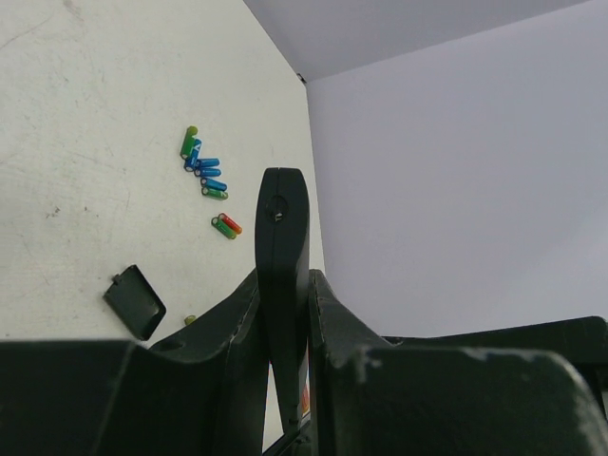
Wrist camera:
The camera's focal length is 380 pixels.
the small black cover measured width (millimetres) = 38
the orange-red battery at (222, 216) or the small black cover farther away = orange-red battery
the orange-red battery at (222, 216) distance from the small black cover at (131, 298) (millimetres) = 173
